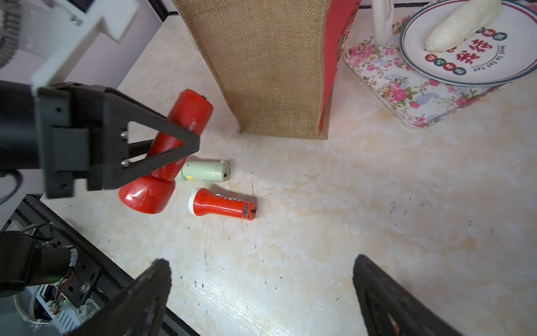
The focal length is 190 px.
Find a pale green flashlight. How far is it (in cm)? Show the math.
Pixel: (206, 171)
Edges: (202, 160), (202, 181)
Apparent span = 181 − 160 = 21 px
Real span ≈ 4.0 cm
Depth = focal length × real span / apparent span = 190 × 4.0 / 21 = 36.2 cm
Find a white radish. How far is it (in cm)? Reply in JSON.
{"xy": [462, 24], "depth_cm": 31.7}
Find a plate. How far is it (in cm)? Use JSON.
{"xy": [415, 29], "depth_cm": 37.7}
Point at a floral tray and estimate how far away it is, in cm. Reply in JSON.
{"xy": [386, 75], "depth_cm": 37.1}
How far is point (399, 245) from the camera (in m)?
0.269
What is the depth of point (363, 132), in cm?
34.6
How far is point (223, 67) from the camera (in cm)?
27.4
